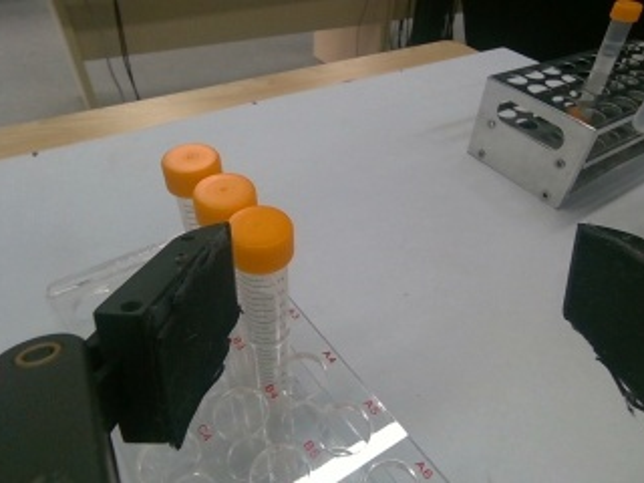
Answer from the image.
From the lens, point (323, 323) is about 10.1 in away.
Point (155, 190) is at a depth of 13.7 in.
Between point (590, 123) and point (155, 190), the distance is 12.9 in.
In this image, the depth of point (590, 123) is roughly 11.7 in.
